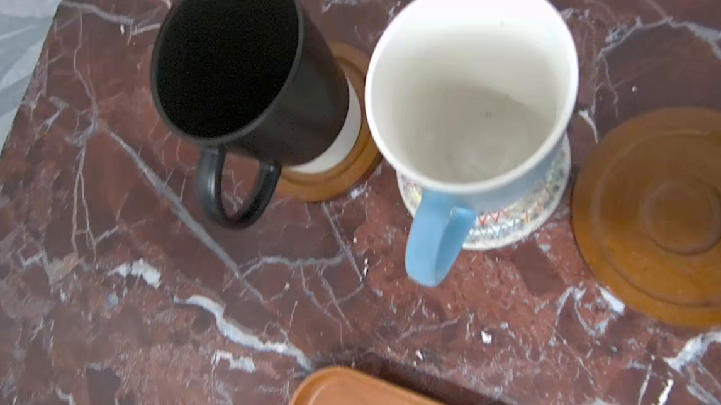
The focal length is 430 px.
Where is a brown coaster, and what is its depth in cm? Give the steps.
Location: (691, 196)
Opposite edges: (694, 108), (694, 326)
Size in the image = 326 - 108 = 218 px
Actual size ≈ 10.8 cm
Depth = focal length × actual size / size in the image = 430 × 10.8 / 218 = 21.3 cm
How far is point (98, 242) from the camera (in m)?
0.358
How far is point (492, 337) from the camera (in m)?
0.252
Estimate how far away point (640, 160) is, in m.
0.236
